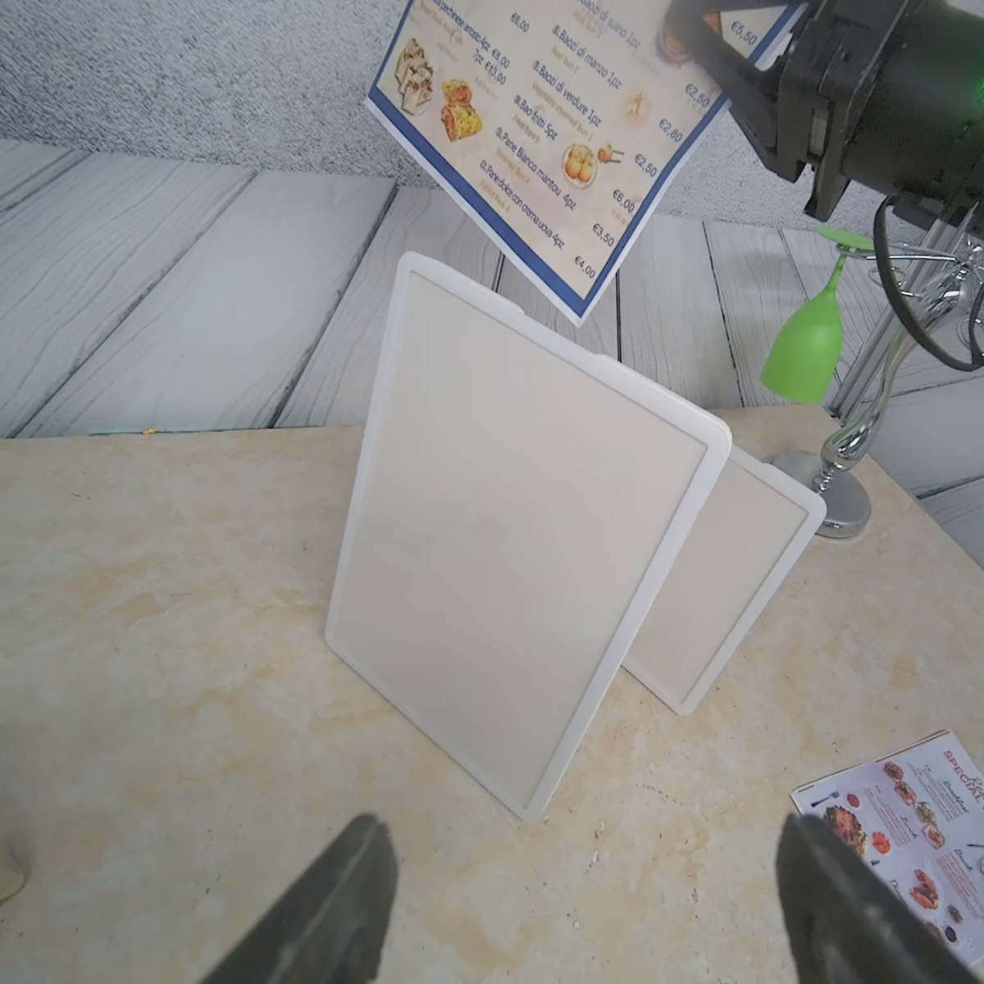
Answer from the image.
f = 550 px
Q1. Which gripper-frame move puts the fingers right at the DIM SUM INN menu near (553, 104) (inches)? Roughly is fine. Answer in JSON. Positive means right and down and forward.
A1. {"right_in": 0, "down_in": -5, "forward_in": 10}

